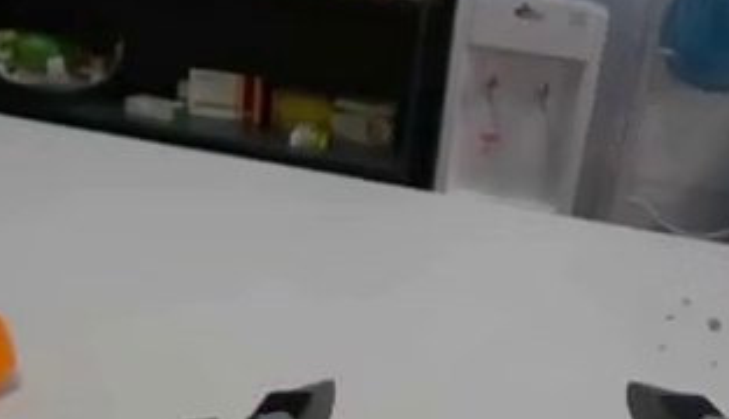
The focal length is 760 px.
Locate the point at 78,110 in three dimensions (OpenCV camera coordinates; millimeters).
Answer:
(-669, -234, 1883)

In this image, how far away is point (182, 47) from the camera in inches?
80.35

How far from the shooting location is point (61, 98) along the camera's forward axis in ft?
6.39

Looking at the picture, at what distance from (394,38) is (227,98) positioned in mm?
443

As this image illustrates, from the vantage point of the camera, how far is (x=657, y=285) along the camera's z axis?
0.52 metres

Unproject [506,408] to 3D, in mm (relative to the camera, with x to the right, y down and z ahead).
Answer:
(72, 100, 377)

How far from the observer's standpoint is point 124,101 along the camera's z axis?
6.541ft

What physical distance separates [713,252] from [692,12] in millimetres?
979

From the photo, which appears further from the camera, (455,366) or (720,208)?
(720,208)

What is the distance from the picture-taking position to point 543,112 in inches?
60.44

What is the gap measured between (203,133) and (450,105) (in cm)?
61.3

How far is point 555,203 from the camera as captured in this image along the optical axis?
158.8 cm

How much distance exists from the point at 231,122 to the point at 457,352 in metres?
1.58

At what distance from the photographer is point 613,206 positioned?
6.041ft

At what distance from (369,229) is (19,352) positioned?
0.25 metres

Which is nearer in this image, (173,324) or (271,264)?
(173,324)

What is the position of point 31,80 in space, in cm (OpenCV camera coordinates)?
(-77.5, -30.4, 188.5)

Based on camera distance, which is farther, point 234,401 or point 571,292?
point 571,292

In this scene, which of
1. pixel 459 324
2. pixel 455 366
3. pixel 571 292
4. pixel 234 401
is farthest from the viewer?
pixel 571 292

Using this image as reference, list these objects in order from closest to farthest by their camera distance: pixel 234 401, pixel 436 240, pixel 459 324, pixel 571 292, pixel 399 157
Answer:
pixel 234 401 → pixel 459 324 → pixel 571 292 → pixel 436 240 → pixel 399 157

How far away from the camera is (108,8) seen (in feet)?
6.74

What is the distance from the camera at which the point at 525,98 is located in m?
1.53

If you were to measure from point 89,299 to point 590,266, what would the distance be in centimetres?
33.1
